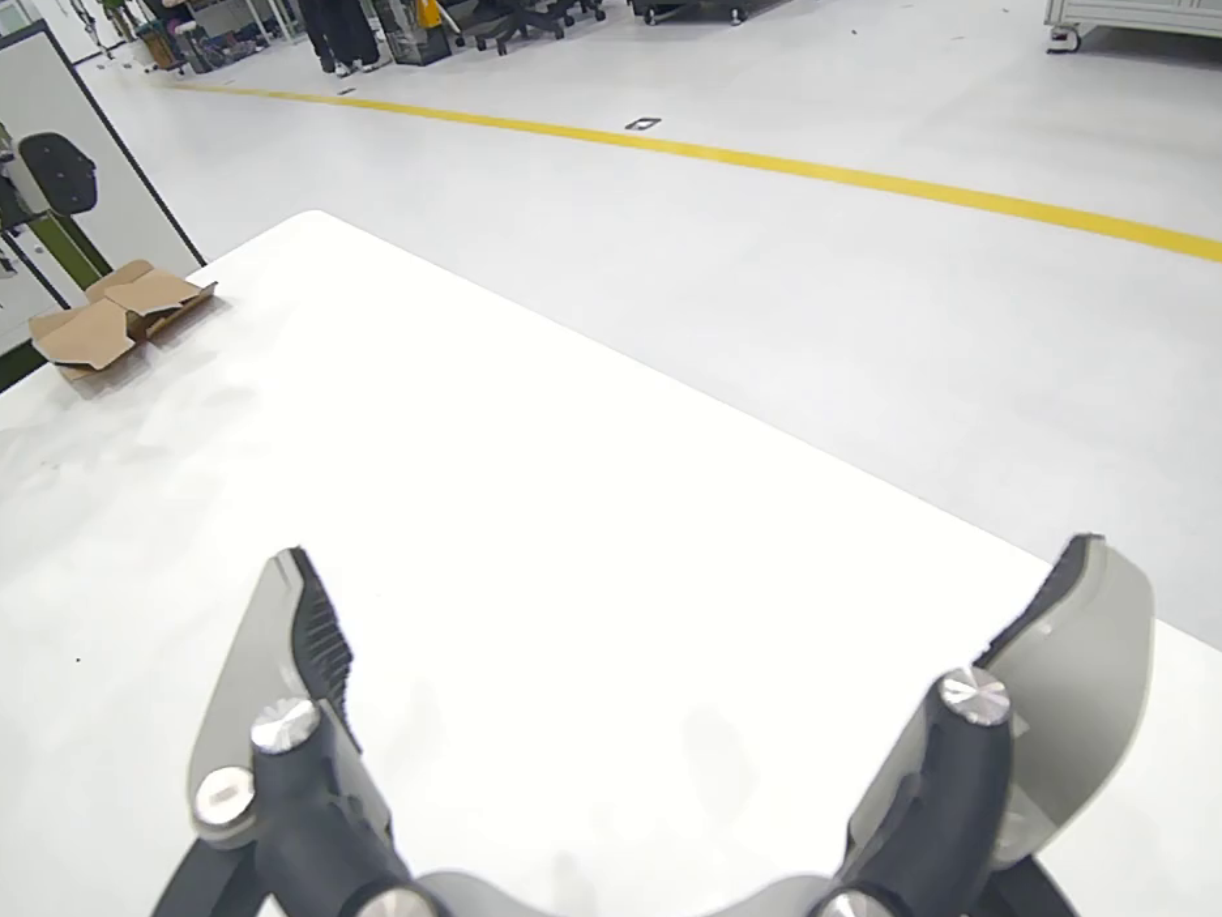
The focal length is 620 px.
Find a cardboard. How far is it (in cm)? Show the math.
Pixel: (133, 303)
Edges: (44, 356), (180, 278)
Size in the image = √((180 − 44)² + (356 − 278)²) = 157 px
Real size ≈ 13.9 cm
Depth = focal length × real size ÷ size in the image = 620 × 13.9 ÷ 157 = 54.9 cm
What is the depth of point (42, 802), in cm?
28.8
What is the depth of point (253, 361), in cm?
51.3
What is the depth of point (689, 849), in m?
0.223
